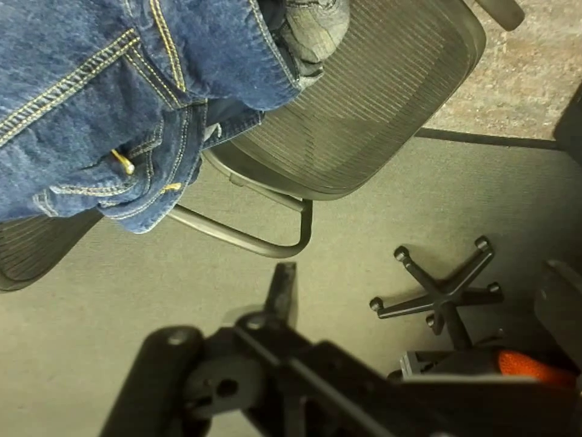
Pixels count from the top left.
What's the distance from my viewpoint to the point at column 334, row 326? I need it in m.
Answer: around 2.197 m
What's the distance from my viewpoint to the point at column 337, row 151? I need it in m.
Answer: around 0.966 m
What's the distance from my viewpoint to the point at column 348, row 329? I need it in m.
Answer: around 2.226 m
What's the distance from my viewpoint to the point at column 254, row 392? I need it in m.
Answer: around 0.119 m
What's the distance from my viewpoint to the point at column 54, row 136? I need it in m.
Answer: around 0.300 m
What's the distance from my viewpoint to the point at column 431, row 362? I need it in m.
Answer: around 2.428 m
